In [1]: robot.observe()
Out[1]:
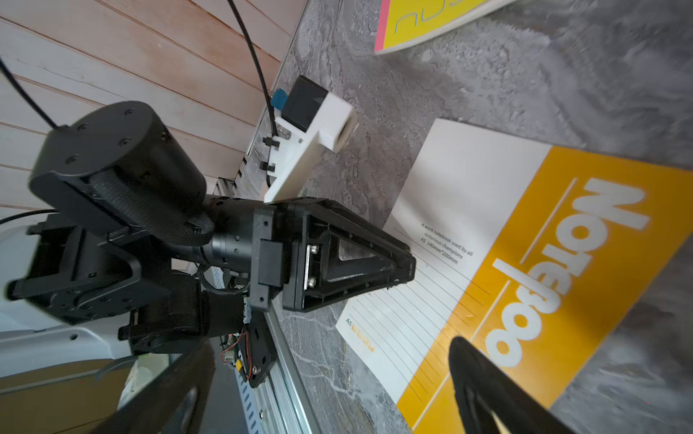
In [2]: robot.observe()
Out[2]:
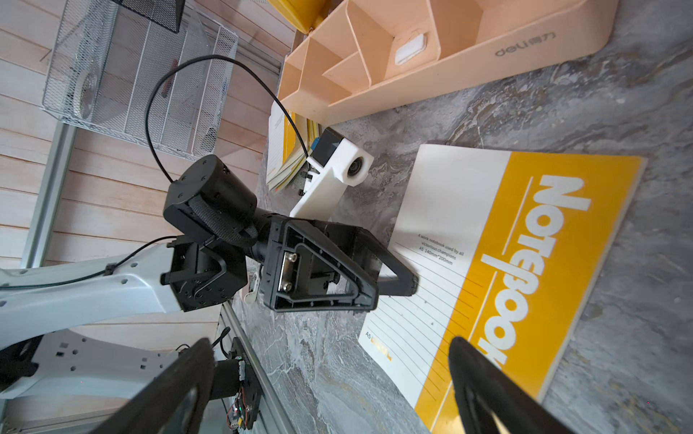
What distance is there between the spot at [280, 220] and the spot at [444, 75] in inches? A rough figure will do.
Roughly 7 inches
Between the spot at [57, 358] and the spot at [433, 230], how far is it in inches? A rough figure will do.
Roughly 19 inches
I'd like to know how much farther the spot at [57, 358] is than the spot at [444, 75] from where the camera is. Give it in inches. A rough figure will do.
Roughly 4 inches
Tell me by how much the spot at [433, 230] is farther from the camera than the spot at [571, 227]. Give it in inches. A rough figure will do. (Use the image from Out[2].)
Roughly 3 inches
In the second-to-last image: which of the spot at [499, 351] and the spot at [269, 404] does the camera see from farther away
The spot at [269, 404]
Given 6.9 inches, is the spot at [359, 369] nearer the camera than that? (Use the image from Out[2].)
No
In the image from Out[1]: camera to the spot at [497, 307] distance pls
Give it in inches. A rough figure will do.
Roughly 6 inches
